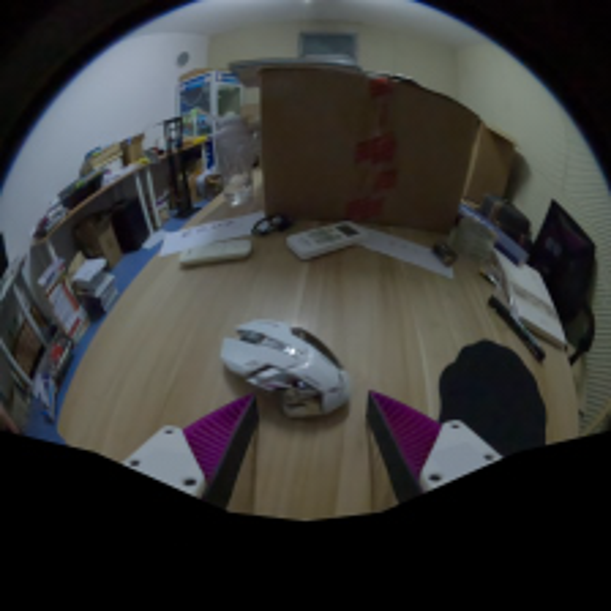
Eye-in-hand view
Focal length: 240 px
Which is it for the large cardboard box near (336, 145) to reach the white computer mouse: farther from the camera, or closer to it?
closer
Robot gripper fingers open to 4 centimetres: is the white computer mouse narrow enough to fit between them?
no
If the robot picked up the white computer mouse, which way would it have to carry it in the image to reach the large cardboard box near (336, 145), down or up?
up
